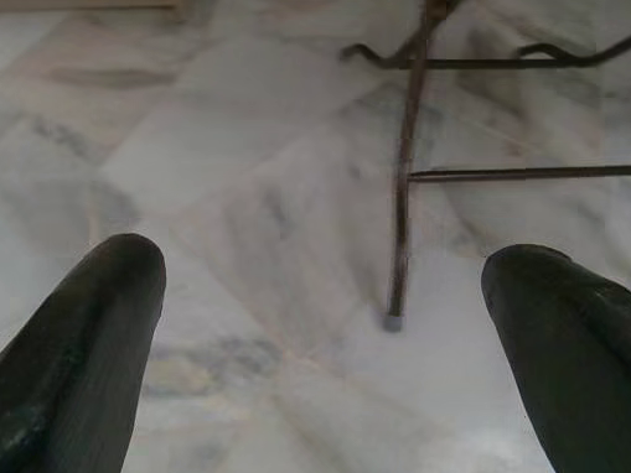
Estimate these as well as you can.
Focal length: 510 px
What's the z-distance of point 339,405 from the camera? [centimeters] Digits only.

70.4

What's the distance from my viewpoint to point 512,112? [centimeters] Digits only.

102.8

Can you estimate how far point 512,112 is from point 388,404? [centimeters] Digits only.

64.9

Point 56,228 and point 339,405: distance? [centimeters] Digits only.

52.4

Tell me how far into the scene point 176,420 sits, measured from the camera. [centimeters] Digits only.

66.9

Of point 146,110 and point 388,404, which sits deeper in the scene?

point 146,110

